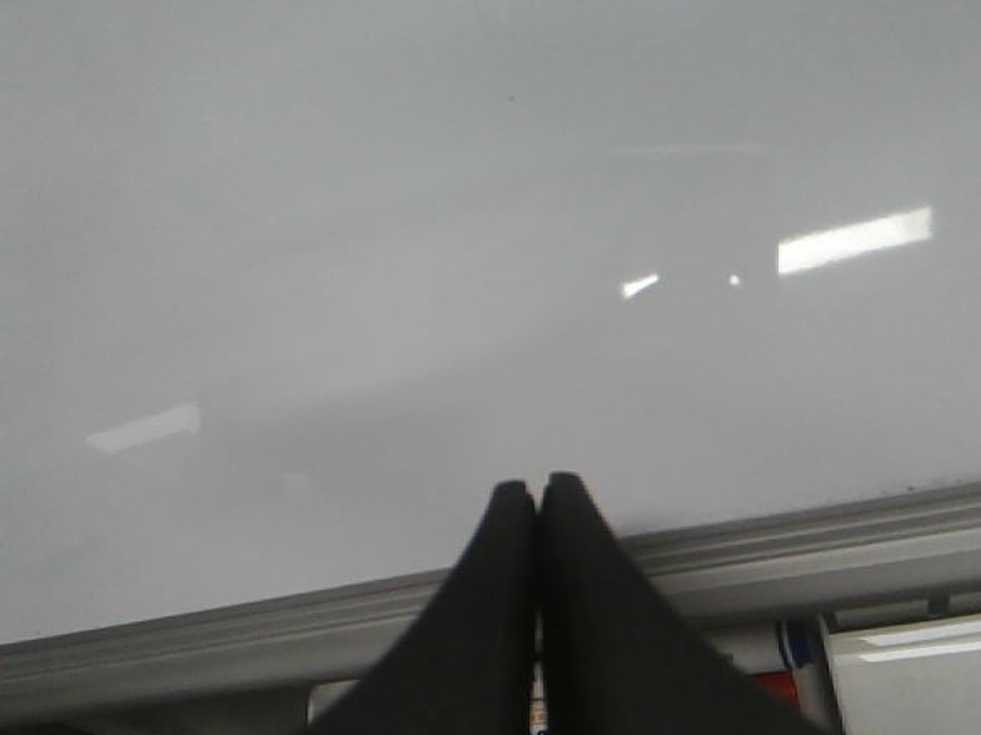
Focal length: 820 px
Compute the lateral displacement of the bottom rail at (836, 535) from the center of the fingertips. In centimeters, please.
Right 5.7 cm
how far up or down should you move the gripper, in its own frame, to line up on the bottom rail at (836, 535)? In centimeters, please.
Down 2.5 cm
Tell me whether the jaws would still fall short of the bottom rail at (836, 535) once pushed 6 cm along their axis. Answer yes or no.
No
